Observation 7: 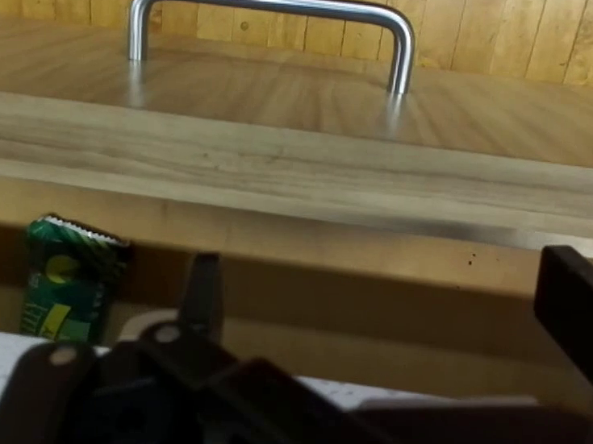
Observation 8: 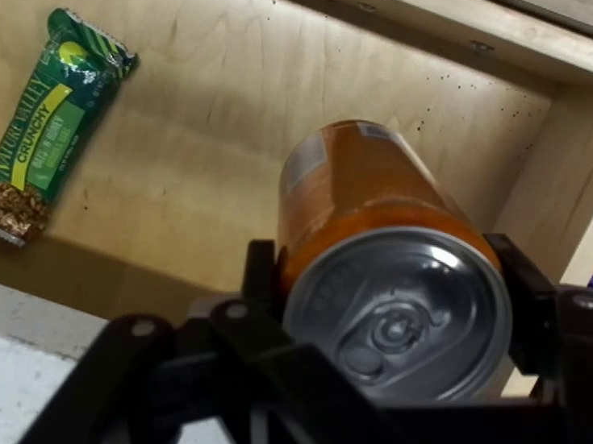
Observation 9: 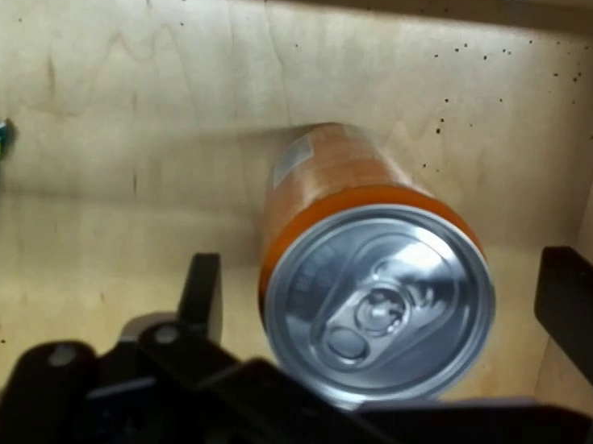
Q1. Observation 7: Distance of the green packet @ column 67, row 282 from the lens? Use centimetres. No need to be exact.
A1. Roughly 28 cm from the viewpoint.

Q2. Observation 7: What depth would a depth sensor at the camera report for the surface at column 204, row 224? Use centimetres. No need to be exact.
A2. The depth is 28 cm.

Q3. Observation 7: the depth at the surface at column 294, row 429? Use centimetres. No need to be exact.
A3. The camera is 8 cm from the surface at column 294, row 429.

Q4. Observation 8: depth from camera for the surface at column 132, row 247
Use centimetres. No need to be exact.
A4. The camera is 36 cm from the surface at column 132, row 247.

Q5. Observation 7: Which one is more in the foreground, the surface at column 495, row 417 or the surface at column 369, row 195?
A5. The surface at column 495, row 417 is closer.

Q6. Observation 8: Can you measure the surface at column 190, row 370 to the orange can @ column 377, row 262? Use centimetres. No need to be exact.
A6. I get 5 cm.

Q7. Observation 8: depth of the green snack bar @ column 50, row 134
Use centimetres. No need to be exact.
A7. Depth: 32 cm.

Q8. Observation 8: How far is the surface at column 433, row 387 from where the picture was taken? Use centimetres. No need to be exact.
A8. About 15 cm.

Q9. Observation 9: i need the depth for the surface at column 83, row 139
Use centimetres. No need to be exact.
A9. I'd estimate 23 cm.

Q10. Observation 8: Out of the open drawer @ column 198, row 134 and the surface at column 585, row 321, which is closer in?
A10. The surface at column 585, row 321 is closer.

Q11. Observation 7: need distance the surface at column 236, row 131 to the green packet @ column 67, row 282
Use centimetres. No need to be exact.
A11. roughly 17 cm

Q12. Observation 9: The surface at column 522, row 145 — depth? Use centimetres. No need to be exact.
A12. It's roughly 24 cm from the lens.

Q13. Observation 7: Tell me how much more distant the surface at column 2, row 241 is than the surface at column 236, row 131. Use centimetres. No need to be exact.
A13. That's about 13 cm.

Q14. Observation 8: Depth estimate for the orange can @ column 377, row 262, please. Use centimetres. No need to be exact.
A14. It's about 14 cm away.

